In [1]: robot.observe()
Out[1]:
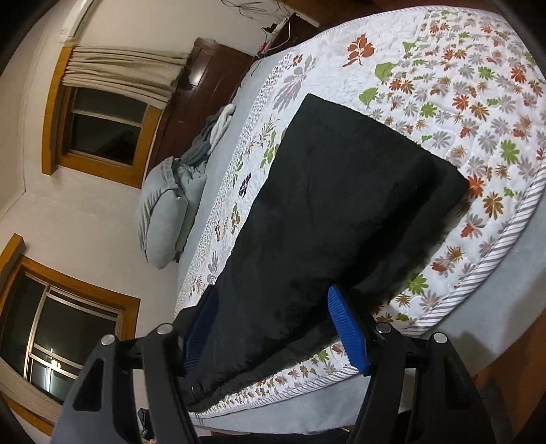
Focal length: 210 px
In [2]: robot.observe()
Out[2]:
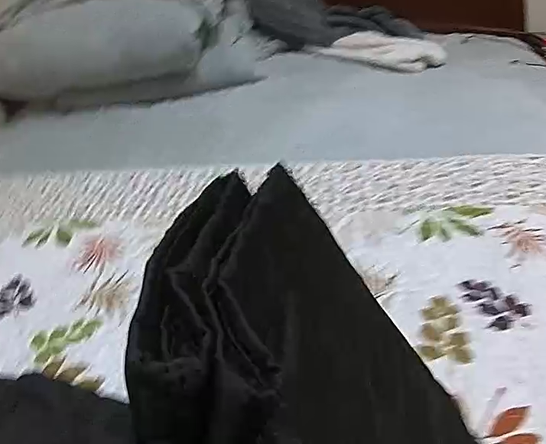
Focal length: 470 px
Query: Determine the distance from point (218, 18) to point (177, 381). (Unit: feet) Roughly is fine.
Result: 4
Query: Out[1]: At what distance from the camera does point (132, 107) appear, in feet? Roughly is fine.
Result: 5
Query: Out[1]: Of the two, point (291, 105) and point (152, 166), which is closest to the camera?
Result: point (291, 105)
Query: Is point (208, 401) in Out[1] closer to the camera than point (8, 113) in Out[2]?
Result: Yes.
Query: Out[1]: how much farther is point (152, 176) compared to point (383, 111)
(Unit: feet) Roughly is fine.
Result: 4
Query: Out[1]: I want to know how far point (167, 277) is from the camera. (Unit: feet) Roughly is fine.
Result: 7
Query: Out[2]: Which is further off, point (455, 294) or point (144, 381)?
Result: point (455, 294)
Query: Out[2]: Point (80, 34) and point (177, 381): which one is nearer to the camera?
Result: point (177, 381)
